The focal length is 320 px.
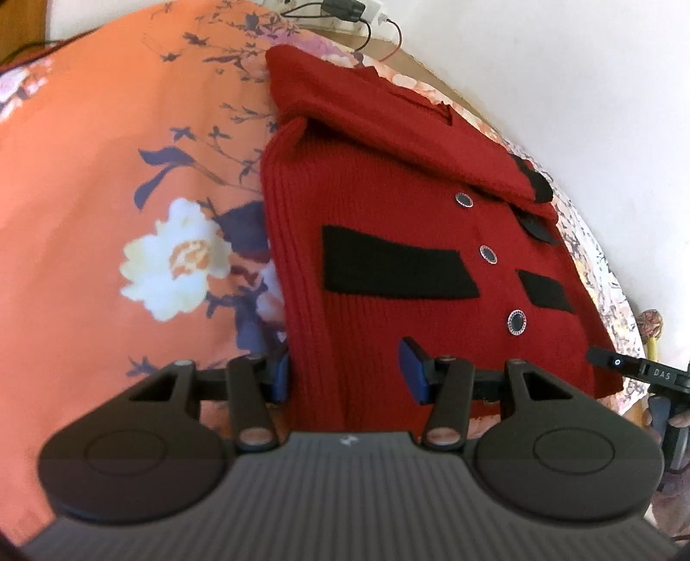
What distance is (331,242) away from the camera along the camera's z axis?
196mm

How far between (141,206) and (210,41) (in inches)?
10.16

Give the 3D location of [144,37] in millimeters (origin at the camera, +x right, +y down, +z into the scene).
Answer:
(-220, -246, 223)

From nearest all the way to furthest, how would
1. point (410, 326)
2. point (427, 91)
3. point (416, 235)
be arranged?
point (410, 326) < point (416, 235) < point (427, 91)

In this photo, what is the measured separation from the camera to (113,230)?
14.5 centimetres

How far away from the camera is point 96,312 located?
121 millimetres

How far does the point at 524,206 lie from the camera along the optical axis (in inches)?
15.04

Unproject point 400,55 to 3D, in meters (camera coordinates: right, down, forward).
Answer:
(0.119, -0.489, 0.622)

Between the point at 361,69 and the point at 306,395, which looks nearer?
the point at 306,395

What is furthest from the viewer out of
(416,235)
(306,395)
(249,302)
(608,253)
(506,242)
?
(608,253)

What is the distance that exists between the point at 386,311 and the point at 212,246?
105 millimetres

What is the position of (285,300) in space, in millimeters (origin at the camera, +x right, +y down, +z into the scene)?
(-31, 16, 152)

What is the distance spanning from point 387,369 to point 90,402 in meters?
0.15

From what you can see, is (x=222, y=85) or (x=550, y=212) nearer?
(x=222, y=85)

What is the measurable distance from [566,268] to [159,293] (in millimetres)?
451

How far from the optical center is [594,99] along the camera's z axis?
453 mm

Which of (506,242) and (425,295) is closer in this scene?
(425,295)

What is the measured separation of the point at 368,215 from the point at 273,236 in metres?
0.08

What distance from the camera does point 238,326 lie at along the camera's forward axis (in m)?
0.15

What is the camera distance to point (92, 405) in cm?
10.0

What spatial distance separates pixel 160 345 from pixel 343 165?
0.19 metres

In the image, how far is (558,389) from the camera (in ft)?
0.23

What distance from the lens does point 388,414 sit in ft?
0.47
